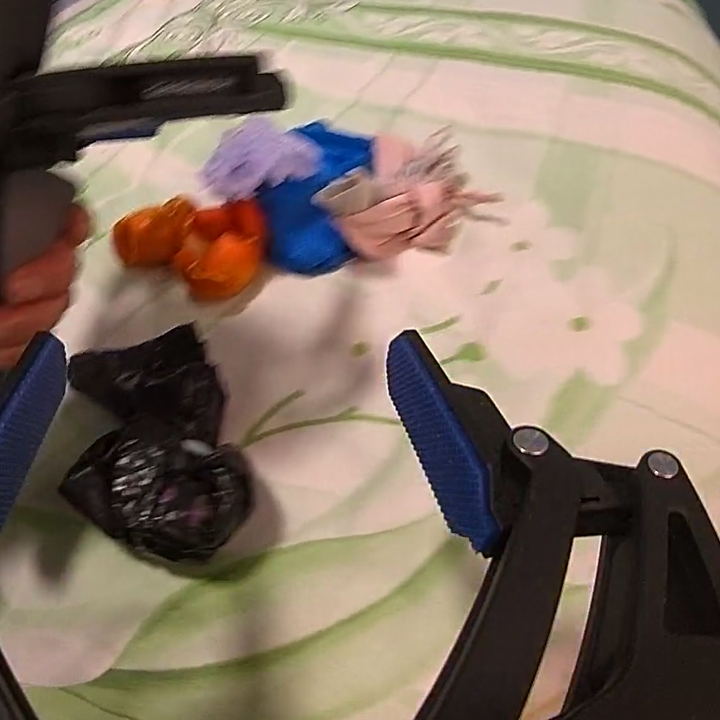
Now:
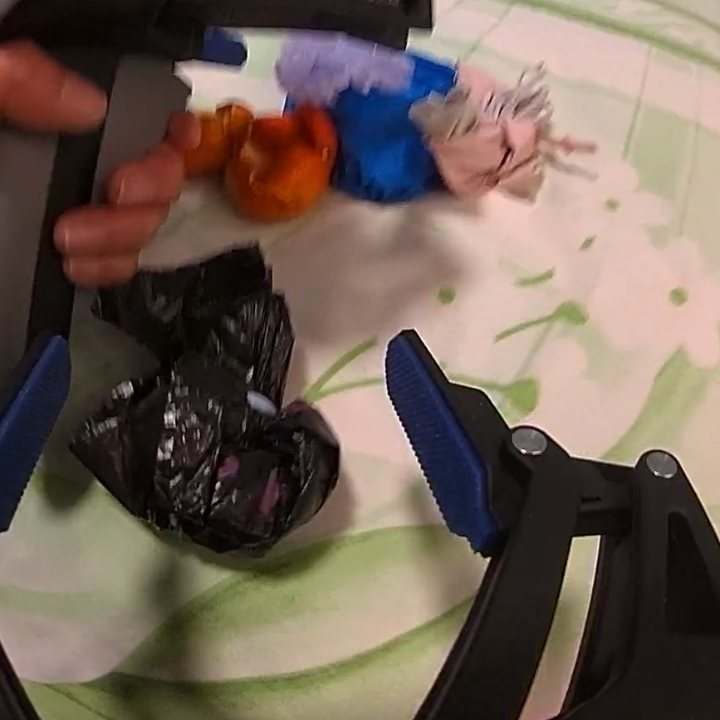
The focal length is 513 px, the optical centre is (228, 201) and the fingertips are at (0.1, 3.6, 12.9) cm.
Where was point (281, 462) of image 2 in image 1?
[209, 490]
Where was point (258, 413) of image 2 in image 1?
[193, 454]
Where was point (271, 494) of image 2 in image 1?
[200, 513]
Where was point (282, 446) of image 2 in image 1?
[209, 478]
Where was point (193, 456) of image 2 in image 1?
[141, 487]
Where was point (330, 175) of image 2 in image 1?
[262, 255]
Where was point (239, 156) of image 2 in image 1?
[183, 247]
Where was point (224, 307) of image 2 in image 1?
[172, 375]
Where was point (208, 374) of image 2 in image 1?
[153, 428]
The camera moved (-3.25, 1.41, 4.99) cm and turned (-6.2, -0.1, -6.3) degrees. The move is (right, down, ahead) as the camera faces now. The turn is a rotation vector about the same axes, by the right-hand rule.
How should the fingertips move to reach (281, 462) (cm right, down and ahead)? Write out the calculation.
In image 1: (209, 490)
Lens distortion: too large to triangulate
Estimated depth: about 12.6 cm
Right of the camera: about 1.4 cm
Down from the camera: about 7.1 cm
From the fingertips = (right, down, depth) - fingertips = (1.4, 7.1, 12.6) - (0.1, 3.6, 12.9) = (1.3, 3.5, -0.3) cm
Is that point where the fingertips would close? no
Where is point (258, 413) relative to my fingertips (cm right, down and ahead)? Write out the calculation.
In image 1: (193, 454)
Lens distortion: too large to triangulate
Estimated depth: about 14.0 cm
Right of the camera: about 0.9 cm
Down from the camera: about 6.2 cm
From the fingertips = (right, down, depth) - fingertips = (0.9, 6.2, 14.0) - (0.1, 3.6, 12.9) = (0.8, 2.6, 1.1) cm
Is that point where the fingertips would close? no
